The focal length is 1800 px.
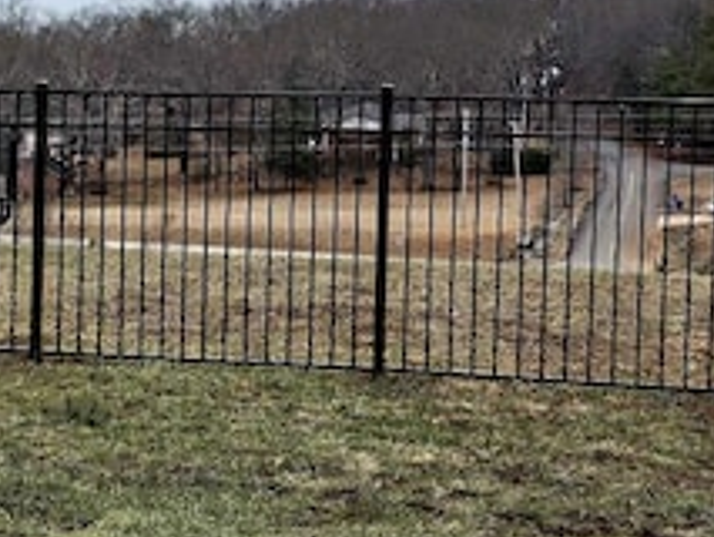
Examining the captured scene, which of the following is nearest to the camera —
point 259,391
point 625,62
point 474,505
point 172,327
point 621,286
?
point 474,505

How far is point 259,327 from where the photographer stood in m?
10.4

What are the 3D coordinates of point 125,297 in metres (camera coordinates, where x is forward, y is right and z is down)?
(11.38, -1.47, 0.18)

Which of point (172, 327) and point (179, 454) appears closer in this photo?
point (179, 454)

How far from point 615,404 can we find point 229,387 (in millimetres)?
1750

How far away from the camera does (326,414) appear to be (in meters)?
7.89

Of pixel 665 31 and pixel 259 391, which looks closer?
pixel 259 391

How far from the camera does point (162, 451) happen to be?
7.12 meters

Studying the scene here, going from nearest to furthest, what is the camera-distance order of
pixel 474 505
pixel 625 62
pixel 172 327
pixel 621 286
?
pixel 474 505 < pixel 172 327 < pixel 621 286 < pixel 625 62

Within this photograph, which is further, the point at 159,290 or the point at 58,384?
the point at 159,290

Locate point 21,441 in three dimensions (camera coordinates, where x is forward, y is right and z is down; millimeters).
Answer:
(7233, -1360, 704)

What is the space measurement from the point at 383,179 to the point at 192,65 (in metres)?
34.4

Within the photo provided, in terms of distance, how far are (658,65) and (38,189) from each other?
41361 mm

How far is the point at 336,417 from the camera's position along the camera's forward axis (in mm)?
7835

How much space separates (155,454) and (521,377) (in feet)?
7.67

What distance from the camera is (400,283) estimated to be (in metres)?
12.8

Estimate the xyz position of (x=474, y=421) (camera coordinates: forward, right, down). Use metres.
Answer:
(7.91, 0.50, 0.66)

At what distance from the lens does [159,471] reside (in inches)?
267

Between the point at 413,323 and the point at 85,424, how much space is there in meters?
3.55

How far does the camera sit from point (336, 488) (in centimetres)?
664

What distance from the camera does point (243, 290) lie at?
11725 mm

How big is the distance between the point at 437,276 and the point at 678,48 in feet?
123

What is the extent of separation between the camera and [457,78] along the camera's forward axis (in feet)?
148
